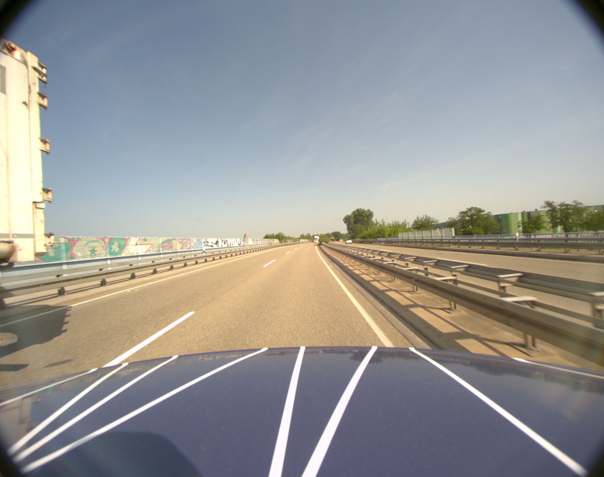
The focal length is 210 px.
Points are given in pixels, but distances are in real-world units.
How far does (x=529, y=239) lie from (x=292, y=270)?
1470 centimetres

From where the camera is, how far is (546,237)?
42.4 ft

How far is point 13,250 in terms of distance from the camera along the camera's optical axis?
7.67 feet

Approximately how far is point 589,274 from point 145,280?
1771 centimetres

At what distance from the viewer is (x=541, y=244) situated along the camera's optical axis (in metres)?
12.2

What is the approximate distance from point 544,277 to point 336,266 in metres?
8.25

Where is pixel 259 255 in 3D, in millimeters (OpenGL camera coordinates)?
(-4797, -1627, -23577)

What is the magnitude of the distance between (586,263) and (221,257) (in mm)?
22004

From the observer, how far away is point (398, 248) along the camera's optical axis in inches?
1032

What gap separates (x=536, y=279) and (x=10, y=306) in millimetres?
17001

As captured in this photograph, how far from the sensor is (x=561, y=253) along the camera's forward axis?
1152cm

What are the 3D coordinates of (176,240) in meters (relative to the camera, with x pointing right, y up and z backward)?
(-10.18, 0.04, -17.01)

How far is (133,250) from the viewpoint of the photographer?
42.1 feet

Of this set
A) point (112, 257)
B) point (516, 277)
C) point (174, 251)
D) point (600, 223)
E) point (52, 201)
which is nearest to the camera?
point (52, 201)

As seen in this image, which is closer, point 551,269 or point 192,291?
point 192,291

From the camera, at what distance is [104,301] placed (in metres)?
6.44

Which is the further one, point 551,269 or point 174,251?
point 174,251

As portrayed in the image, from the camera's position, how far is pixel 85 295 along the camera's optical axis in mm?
7212

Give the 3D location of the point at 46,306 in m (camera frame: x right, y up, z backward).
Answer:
(-7.33, -1.86, -6.05)

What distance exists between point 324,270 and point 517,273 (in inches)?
312

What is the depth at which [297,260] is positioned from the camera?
54.0 feet

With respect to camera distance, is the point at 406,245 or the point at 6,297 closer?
the point at 6,297

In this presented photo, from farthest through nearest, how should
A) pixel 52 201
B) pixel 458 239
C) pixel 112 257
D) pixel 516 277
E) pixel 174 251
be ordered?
1. pixel 458 239
2. pixel 174 251
3. pixel 112 257
4. pixel 516 277
5. pixel 52 201
